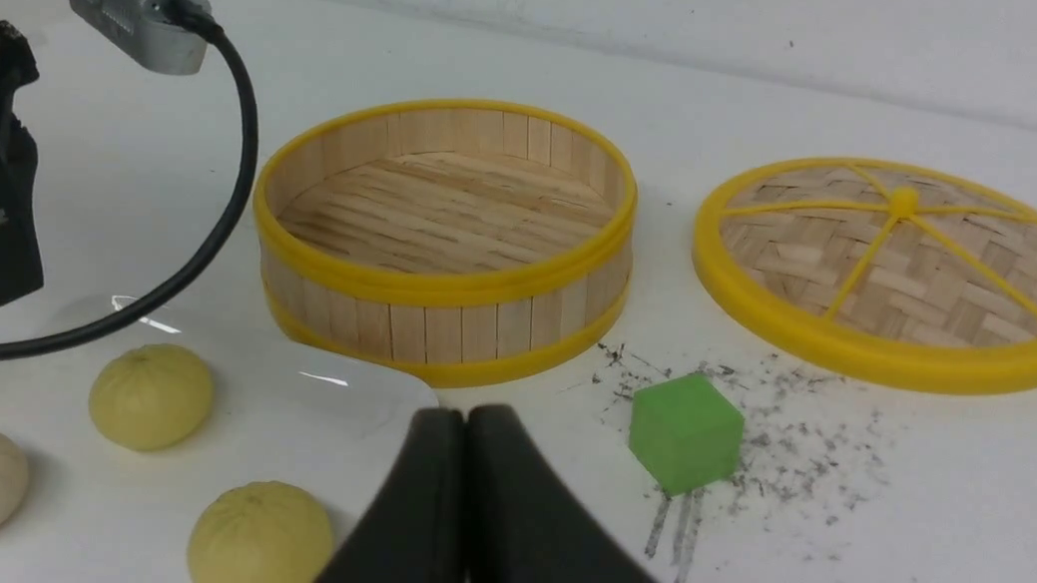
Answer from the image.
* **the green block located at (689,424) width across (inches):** 2
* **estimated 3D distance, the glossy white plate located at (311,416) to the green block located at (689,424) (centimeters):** 18
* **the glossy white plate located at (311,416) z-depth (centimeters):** 44
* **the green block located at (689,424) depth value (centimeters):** 39
